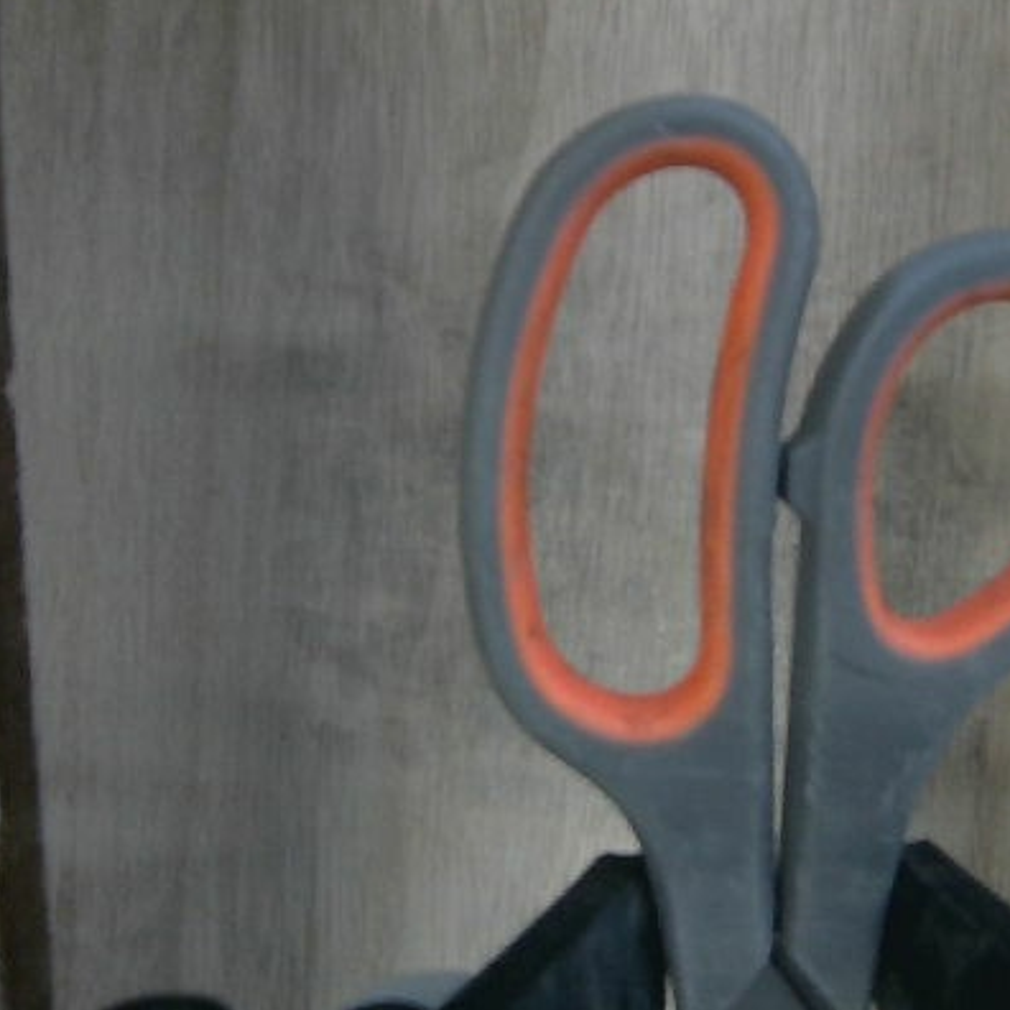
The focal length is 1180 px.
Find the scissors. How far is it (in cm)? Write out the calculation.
Pixel: (774, 932)
Endpoints: (467, 406), (978, 701)
Apparent size = √((978 − 467)² + (701 − 406)²) = 590 px
True size ≈ 6.8 cm
Depth = focal length × true size ÷ apparent size = 1180 × 6.8 ÷ 590 = 13.6 cm
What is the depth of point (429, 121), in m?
0.20
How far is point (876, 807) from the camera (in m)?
0.14
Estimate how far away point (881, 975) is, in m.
0.14
